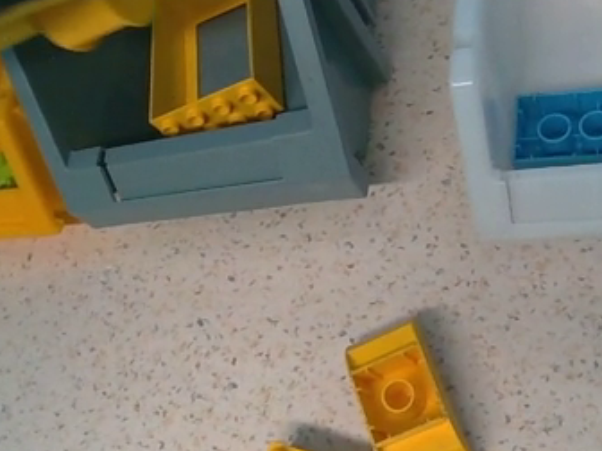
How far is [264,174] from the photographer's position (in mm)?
306

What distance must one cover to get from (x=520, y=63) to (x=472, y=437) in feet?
0.537

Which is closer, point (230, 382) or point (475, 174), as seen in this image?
point (475, 174)

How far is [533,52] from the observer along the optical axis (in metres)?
0.323

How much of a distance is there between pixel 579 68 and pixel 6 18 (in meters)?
0.233

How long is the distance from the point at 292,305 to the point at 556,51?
0.552 ft

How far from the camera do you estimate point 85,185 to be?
13.37 inches

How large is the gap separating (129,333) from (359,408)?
13.4cm

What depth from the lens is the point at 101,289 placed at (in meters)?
0.385

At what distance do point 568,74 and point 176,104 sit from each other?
20.5 cm

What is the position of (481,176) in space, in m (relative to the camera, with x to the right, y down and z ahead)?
(0.067, -0.018, 0.259)

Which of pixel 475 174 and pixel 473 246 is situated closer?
pixel 475 174

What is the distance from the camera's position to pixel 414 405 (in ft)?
0.870

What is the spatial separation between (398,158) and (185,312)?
0.131 metres

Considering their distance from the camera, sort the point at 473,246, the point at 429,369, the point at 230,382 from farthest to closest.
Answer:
the point at 230,382
the point at 473,246
the point at 429,369

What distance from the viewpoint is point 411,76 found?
351 mm

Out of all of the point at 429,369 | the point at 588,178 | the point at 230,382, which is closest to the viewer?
the point at 588,178

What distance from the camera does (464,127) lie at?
252mm

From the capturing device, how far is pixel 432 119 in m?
0.336

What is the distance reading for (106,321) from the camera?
375mm

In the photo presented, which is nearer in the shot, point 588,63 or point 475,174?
point 475,174

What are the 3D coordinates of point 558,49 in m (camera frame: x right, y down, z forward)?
(0.117, -0.080, 0.318)

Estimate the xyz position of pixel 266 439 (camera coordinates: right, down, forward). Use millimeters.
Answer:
(-15, 95, 309)
